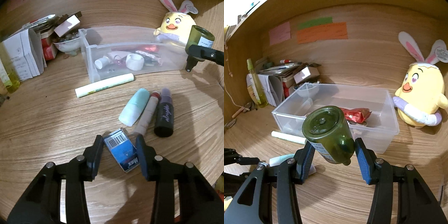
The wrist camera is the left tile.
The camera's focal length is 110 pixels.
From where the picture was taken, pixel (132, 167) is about 11 cm away.
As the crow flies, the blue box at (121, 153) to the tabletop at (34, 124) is 15 cm.
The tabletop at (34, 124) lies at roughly 14 cm from the camera.
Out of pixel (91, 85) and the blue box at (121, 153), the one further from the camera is pixel (91, 85).
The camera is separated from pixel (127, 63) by 17 cm.
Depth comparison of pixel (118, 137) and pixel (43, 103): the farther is pixel (43, 103).
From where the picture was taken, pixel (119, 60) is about 16 cm away.
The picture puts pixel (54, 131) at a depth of 14 cm.
